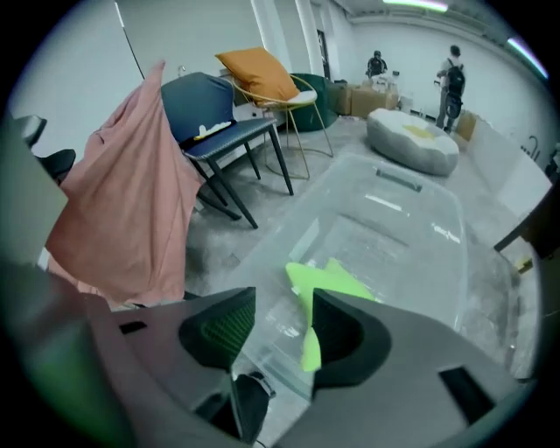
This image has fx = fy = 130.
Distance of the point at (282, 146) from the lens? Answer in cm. 125.0 cm
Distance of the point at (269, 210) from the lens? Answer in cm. 74.7 cm
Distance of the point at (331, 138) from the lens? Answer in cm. 118.6 cm
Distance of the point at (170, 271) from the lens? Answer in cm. 27.3 cm
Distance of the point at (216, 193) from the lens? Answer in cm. 76.6 cm
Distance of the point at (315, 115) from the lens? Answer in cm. 124.3 cm
